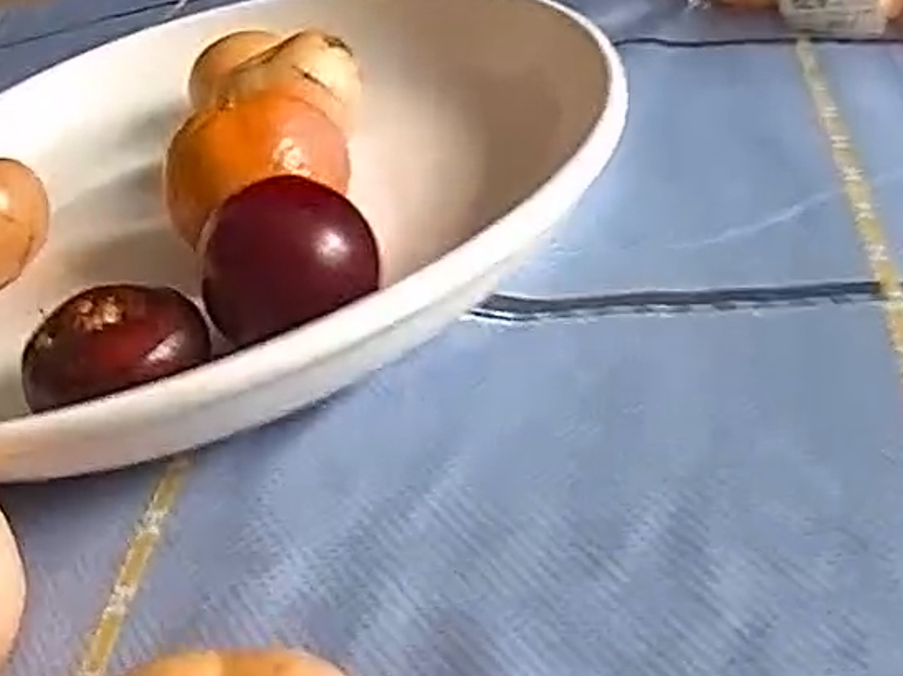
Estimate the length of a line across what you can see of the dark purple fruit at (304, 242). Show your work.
True size ~ 3.7 cm
Edge pixels: (202, 285), (362, 218)
Size in the image = sqrt((362 - 202)**2 + (285 - 218)**2) = 173 px
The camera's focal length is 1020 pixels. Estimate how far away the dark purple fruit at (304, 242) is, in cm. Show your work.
Distance from the camera = focal length * true size / size in the image = 1020 * 3.7 / 173 = 21.8 cm
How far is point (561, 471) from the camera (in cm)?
19.8
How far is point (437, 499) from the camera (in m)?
0.20
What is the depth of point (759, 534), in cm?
17.7
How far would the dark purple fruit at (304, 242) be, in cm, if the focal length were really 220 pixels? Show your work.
Distance from the camera = focal length * true size / size in the image = 220 * 3.7 / 173 = 4.7 cm
